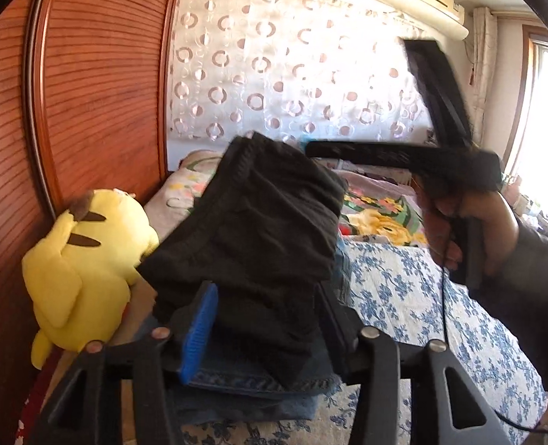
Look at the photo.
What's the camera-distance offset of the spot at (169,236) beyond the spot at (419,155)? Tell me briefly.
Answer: Around 3.8 cm deeper.
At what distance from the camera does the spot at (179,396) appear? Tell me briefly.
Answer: Depth: 12.6 cm.
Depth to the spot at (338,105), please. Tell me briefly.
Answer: Approximately 176.6 cm.
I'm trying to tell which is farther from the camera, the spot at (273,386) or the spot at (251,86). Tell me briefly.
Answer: That's the spot at (251,86).
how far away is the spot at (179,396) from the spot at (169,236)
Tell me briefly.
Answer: Roughly 12.3 cm in a straight line.
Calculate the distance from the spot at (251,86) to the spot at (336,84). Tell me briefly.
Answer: I get 69.3 cm.
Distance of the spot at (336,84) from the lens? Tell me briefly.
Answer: That's 166.2 cm.
